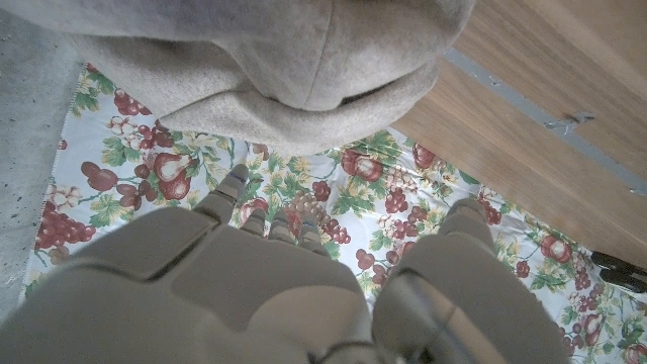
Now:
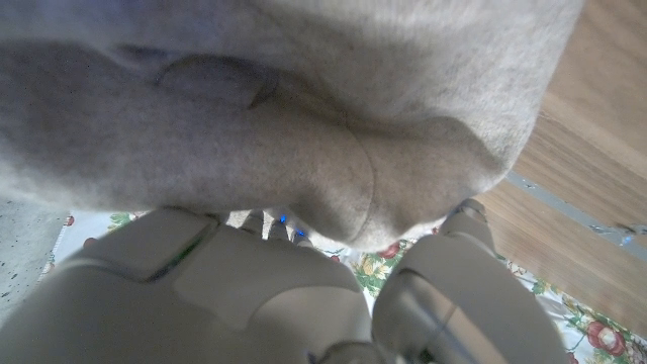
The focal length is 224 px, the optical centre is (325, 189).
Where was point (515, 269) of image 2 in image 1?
[486, 192]
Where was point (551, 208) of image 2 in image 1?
[513, 108]
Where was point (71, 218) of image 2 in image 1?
[62, 142]
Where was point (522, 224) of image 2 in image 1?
[491, 135]
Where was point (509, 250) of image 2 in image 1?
[484, 173]
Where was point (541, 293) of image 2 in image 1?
[507, 213]
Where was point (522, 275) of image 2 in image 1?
[492, 197]
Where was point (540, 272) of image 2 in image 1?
[509, 193]
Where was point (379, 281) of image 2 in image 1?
[363, 202]
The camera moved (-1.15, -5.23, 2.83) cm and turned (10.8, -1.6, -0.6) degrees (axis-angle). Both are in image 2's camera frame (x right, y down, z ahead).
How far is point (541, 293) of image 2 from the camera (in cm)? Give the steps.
In image 1: (507, 213)
Lens distortion: small, but non-square pixels can throw off triangulation
Depth by eye ≈ 50.2 cm
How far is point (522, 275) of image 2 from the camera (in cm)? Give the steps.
In image 1: (492, 197)
Lens distortion: small, but non-square pixels can throw off triangulation
Depth by eye ≈ 50.5 cm
